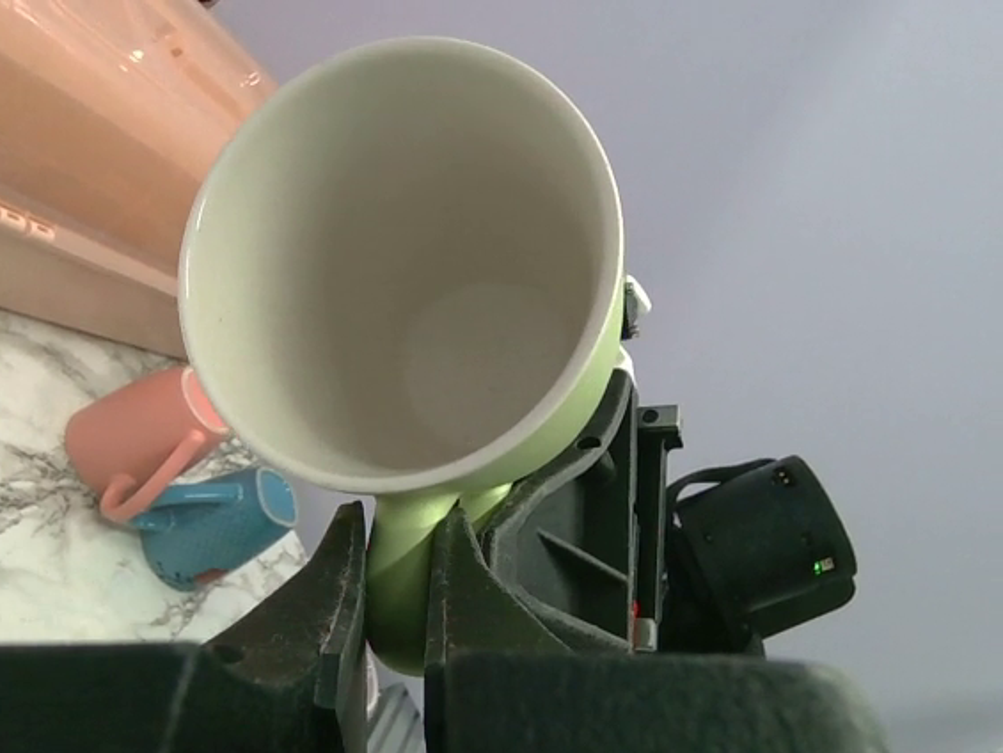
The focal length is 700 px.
Depth of the mug near column 402, row 265 from the viewer, in inches? A rough figure will do. Roughly 7 in.
The mug near column 402, row 265 width, in inches? A rough figure will do. Roughly 3 in.
